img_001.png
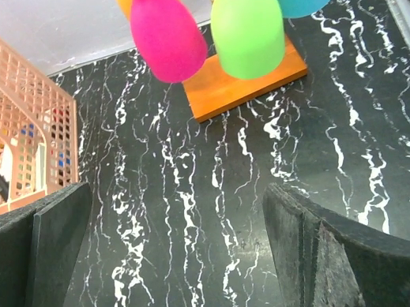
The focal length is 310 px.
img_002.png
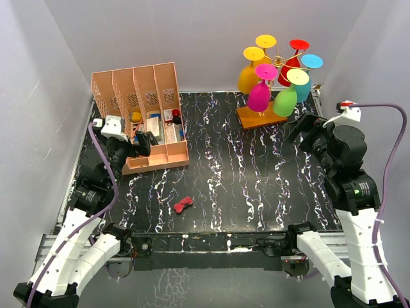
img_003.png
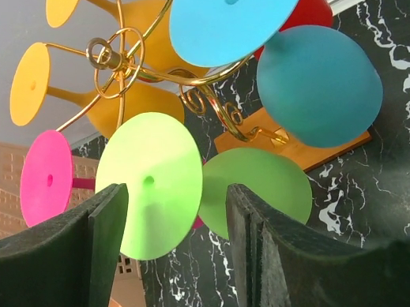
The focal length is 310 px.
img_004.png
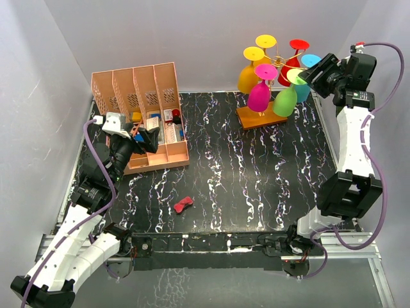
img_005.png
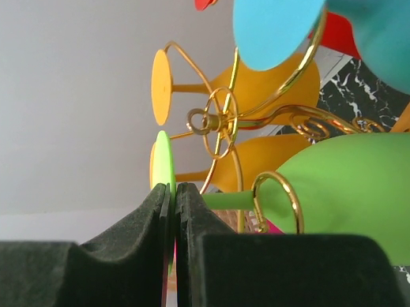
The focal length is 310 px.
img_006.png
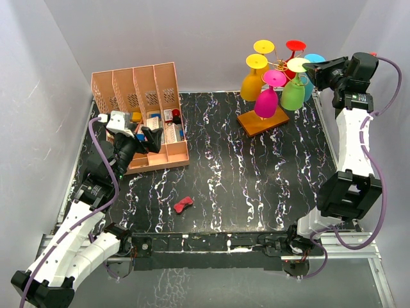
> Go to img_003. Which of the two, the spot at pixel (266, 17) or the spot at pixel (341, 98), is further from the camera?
the spot at pixel (341, 98)
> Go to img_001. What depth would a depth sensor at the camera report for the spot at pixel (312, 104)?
about 52.6 centimeters
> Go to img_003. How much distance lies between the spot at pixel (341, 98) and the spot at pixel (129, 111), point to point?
about 20.0 centimeters
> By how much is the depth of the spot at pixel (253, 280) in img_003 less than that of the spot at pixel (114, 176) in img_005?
74.5 centimeters
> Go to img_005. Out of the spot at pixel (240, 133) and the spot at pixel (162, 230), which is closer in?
the spot at pixel (162, 230)
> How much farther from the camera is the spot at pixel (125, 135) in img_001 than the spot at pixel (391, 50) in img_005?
45.7 centimeters
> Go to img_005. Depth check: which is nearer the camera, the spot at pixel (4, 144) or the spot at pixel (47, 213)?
the spot at pixel (4, 144)
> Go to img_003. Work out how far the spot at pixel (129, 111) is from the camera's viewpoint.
about 31.5 centimeters
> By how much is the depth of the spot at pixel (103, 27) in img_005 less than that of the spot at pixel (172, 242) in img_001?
7.2 centimeters
